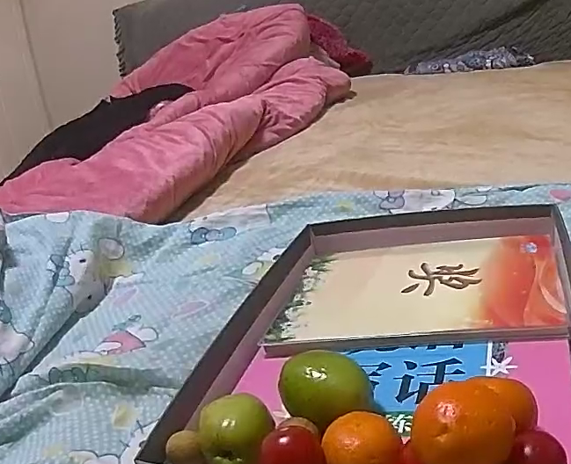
Q1. please estimate depth for the point at (333, 437)
(Unit: mm) Just the number.
A1. 231

Q2. Compute the depth of the point at (19, 257) in camera coordinates. (Unit: mm) Just the number.
A2. 558

Q3. Seen from the camera, which is farther off, the point at (195, 377) or the point at (342, 19)?
A3. point at (342, 19)

Q4. Determine whether the point at (517, 262) or the point at (201, 209) is closer to the camera.
A4. point at (517, 262)

Q5. What's the z-distance of the point at (89, 203) from the camera? (Unit: mm) Just the number.
A5. 693

Q6. What's the as-the-crow-flies distance from the point at (195, 377) to the point at (19, 257)? (Unit: mm) Just the number.
A6. 349

